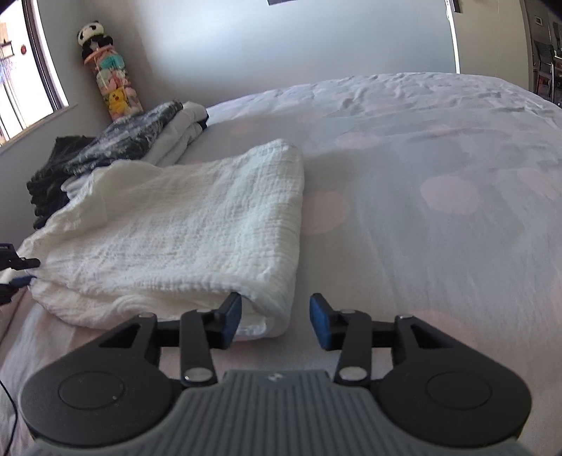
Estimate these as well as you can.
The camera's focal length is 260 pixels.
| pixel x=307, y=353 z distance from camera | 7in |
| Euclidean distance pixel x=191, y=337 to pixel x=307, y=353 | 5in |
| distance pixel x=92, y=193 to pixel x=158, y=148 | 8in |
| pixel x=191, y=337 distance from lens | 3in |
| measured depth of pixel x=310, y=277 | 8in |
